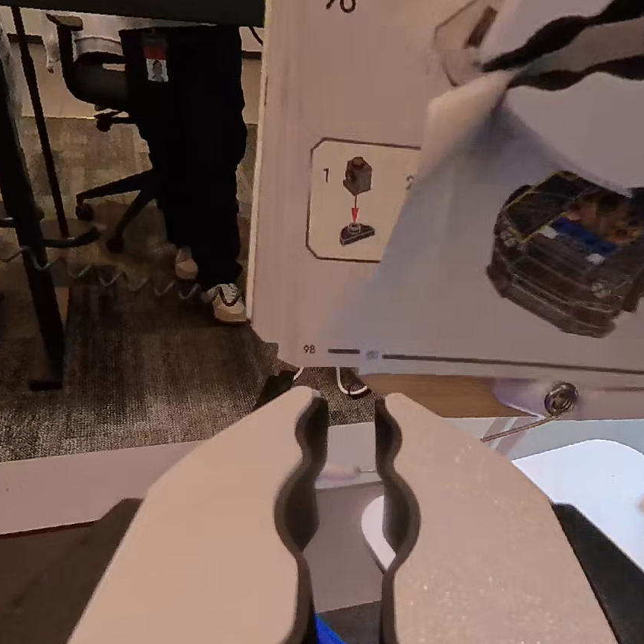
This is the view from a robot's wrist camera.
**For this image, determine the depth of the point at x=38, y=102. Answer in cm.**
234.9

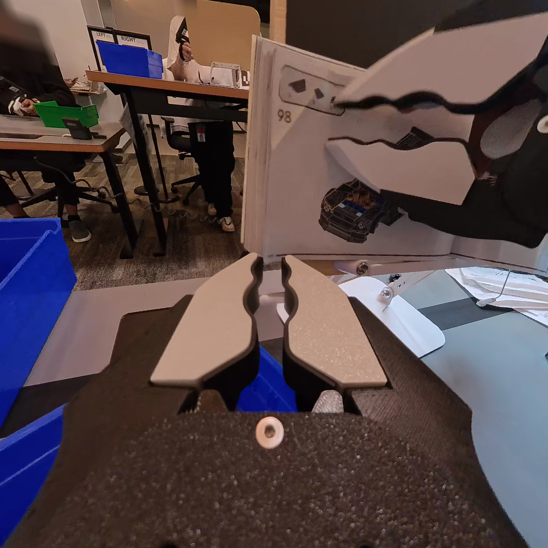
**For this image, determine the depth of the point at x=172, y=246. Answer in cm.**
173.5

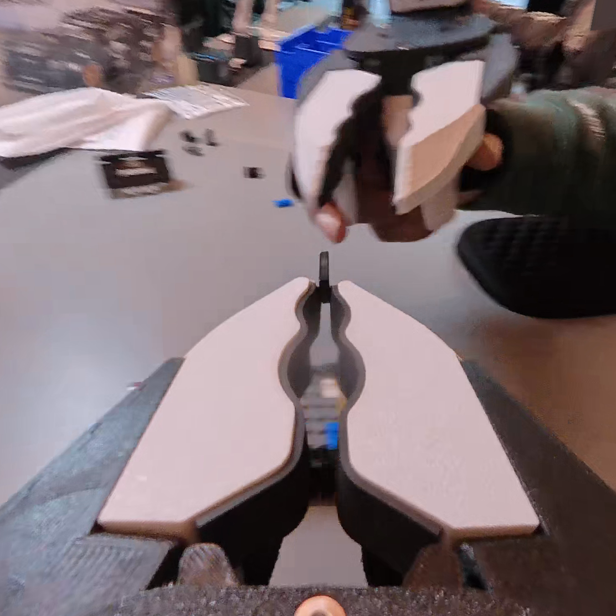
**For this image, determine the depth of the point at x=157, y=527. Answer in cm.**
6.3

